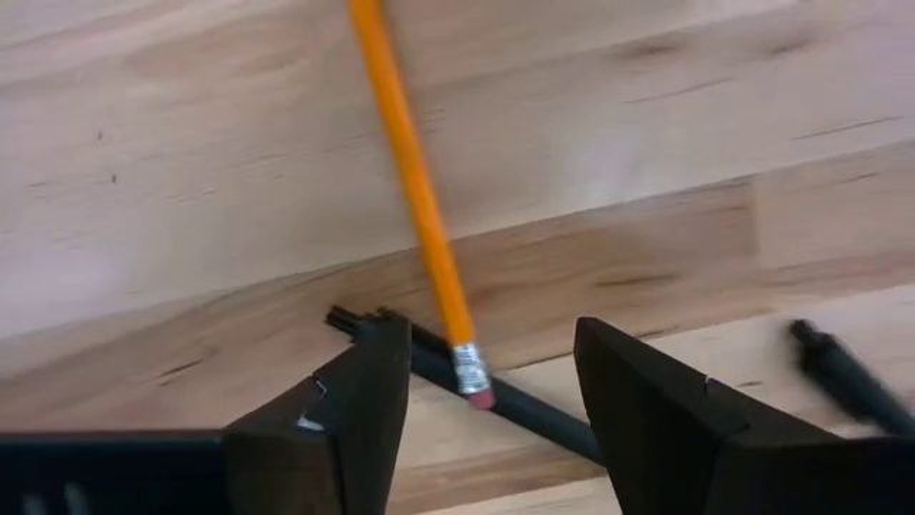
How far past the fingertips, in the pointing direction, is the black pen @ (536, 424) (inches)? Approx. 0.8 in.
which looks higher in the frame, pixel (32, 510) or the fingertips The fingertips are higher in the frame.
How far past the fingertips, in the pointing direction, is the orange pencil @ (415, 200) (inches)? Approx. 1.3 in.
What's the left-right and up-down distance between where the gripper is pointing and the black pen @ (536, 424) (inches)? 0.5 in to the right and 1.6 in down, roughly.
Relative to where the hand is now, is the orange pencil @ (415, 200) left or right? Confirmed: left.
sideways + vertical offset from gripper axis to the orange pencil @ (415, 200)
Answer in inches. The in-plane displacement from the gripper axis to the orange pencil @ (415, 200) amounts to 0.9 in to the left and 1.1 in up.
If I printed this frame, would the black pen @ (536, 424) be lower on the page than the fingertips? Yes.
